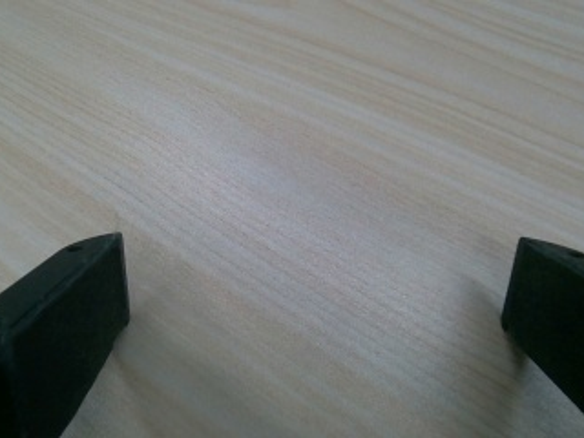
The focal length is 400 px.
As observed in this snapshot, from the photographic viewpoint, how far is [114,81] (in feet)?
0.433

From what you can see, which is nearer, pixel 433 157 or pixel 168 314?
pixel 168 314

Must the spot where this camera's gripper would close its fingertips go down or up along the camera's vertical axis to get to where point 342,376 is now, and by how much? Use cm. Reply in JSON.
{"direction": "down", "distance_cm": 3.0}

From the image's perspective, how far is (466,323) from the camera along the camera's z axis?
0.326 feet

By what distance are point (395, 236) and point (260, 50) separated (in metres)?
0.082

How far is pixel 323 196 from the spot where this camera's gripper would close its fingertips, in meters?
0.014

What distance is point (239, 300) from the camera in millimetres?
100

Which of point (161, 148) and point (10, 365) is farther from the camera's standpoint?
point (161, 148)

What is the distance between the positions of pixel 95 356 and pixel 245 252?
0.047m

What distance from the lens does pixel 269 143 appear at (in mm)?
122

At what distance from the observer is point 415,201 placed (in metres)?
0.115

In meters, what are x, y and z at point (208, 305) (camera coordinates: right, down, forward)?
(-0.021, 0.022, 0.099)

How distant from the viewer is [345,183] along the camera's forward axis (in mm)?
117

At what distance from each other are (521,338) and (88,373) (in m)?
0.088

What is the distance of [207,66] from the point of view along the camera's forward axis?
5.36 inches

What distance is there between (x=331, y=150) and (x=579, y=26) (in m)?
0.112

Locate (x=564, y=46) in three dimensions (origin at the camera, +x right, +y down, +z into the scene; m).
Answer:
(0.098, -0.062, 0.146)

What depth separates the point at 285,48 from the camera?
141 mm

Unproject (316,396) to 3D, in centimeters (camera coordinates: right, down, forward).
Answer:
(0.6, 4.1, 9.1)

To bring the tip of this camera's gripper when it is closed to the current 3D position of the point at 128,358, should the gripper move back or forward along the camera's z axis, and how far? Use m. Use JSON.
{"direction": "back", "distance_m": 0.020}

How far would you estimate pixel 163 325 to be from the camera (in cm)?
9.6

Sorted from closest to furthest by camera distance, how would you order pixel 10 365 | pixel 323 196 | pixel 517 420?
pixel 10 365 < pixel 517 420 < pixel 323 196

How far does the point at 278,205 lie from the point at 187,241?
0.027 m

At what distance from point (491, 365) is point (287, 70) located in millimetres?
107

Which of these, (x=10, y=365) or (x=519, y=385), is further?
(x=519, y=385)

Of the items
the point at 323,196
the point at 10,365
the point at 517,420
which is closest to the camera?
the point at 10,365

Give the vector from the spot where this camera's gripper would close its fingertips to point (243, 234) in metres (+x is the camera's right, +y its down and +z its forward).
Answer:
(-0.017, -0.002, -0.005)
